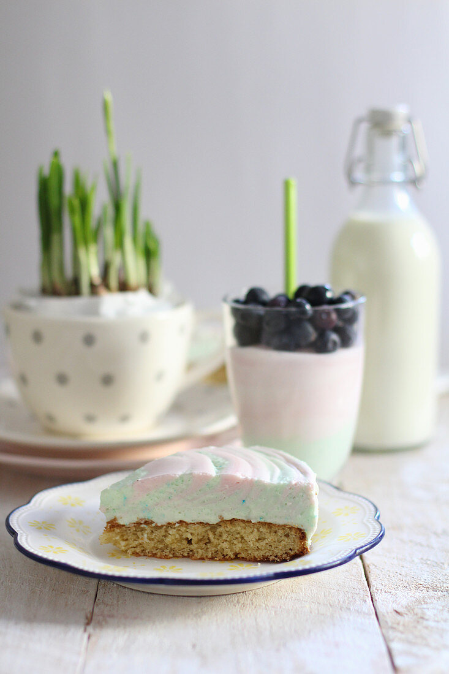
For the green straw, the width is 5 millimeters.
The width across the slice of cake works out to 52 millimeters.
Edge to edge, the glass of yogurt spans 73 millimeters.
